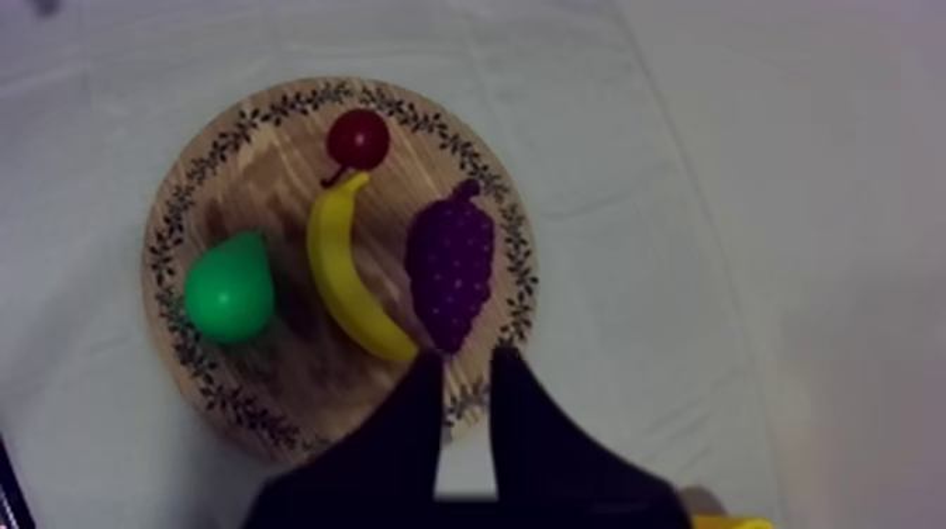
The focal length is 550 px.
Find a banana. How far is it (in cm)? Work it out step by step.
Pixel: (356, 311)
Opposite edges: (330, 189), (377, 354)
Size in pixels = √((377 - 330)² + (354 - 189)²) = 172 px
Physical size ≈ 12.2 cm
Depth = focal length × physical size / size in pixels = 550 × 12.2 / 172 = 39.0 cm
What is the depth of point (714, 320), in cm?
53.1
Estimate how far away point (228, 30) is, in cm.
38.3
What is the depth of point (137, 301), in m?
0.332
